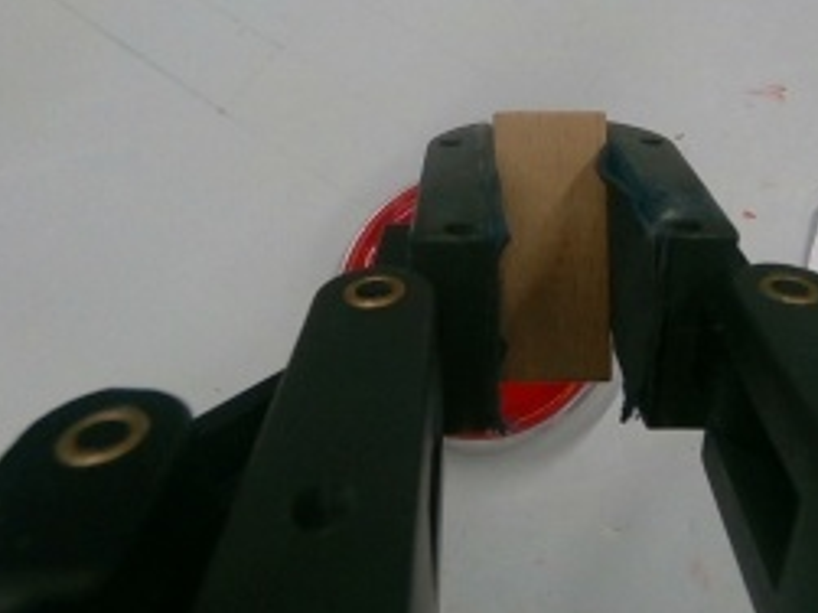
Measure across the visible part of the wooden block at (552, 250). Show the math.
Physical span ~ 3.8 cm
Edge pixels: (548, 111), (556, 379)
Span in the image = sqrt((556 - 548)**2 + (379 - 111)**2) = 268 px
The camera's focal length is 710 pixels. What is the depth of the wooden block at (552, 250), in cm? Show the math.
Distance from the camera = focal length * physical span / span in the image = 710 * 3.8 / 268 = 10.1 cm
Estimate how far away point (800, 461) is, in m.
0.062
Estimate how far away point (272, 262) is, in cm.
21.8
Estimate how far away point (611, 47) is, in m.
0.234
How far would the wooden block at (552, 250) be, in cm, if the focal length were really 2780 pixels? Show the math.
Distance from the camera = focal length * physical span / span in the image = 2780 * 3.8 / 268 = 39.4 cm
